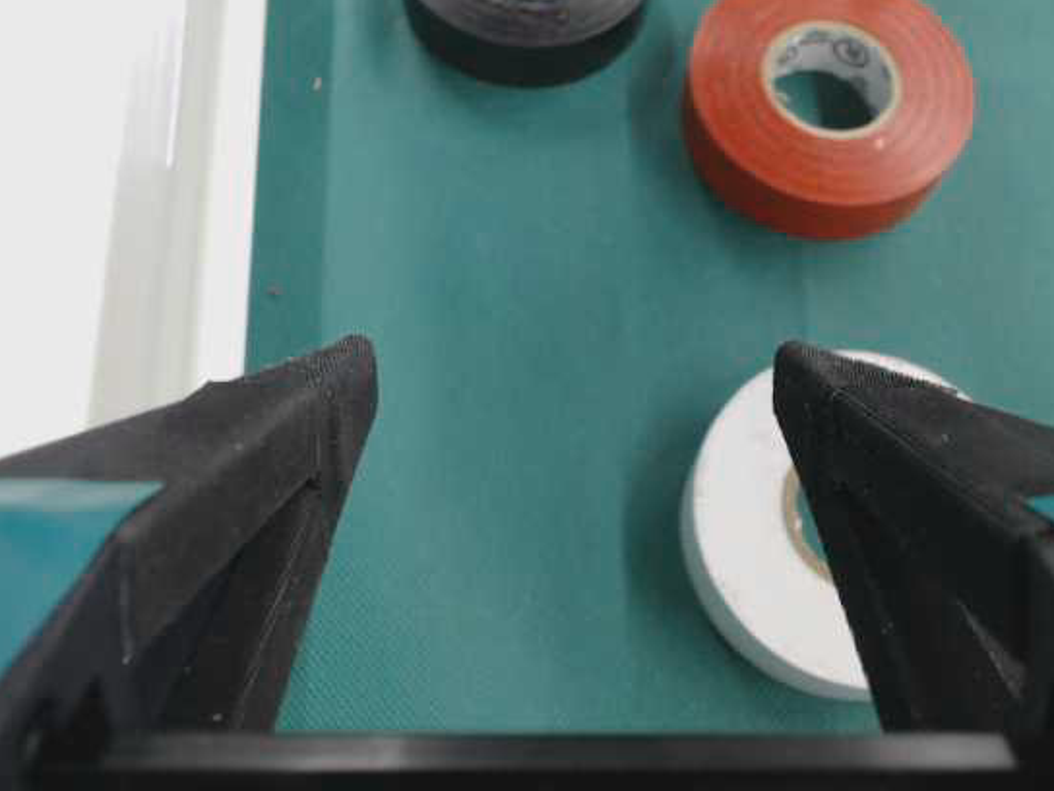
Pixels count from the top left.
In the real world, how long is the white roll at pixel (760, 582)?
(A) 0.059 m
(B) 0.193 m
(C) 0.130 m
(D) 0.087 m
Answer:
(A)
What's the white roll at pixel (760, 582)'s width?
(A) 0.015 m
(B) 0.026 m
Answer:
(B)
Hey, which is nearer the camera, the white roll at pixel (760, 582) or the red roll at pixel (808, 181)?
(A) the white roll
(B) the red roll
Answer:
(A)
